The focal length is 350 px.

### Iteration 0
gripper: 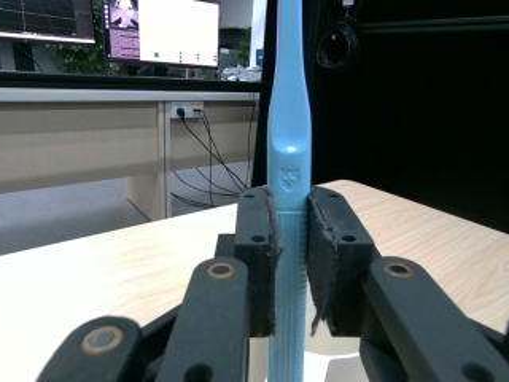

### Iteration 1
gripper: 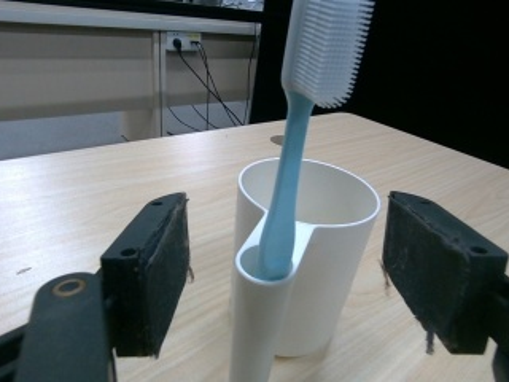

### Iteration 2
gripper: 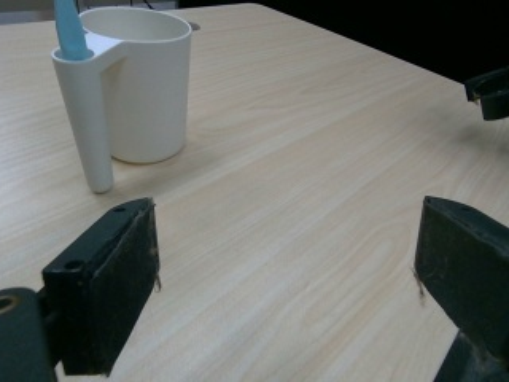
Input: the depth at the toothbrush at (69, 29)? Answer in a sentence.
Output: I'd estimate 16.9 cm.
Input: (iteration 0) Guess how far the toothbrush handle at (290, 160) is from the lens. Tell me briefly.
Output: 8.4 cm or so.
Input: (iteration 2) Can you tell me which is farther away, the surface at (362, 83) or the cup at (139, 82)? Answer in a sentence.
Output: My answer is the surface at (362, 83).
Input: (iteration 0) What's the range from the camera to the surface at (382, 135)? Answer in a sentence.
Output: The camera is 112.9 cm from the surface at (382, 135).
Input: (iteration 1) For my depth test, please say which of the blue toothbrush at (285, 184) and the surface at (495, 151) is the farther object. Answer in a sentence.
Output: I'd go with the surface at (495, 151).
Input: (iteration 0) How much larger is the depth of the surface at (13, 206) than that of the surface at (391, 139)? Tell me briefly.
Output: 74.5 cm behind.
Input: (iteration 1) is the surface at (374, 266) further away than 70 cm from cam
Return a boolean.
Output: false
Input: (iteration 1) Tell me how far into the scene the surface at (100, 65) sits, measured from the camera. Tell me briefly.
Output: Approximately 135.0 cm.
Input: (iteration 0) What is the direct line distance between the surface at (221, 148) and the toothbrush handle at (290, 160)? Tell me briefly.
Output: Around 168.8 cm, point to point.
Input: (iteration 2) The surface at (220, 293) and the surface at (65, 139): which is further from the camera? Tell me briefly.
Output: Farther: the surface at (65, 139)
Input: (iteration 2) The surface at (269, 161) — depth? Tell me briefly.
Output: 30.2 cm, roughly.
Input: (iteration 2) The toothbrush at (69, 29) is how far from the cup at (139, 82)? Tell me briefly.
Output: Close to 6.0 cm.
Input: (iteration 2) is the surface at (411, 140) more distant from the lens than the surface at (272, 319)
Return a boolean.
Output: true
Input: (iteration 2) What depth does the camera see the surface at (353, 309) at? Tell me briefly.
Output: Depth: 20.2 cm.
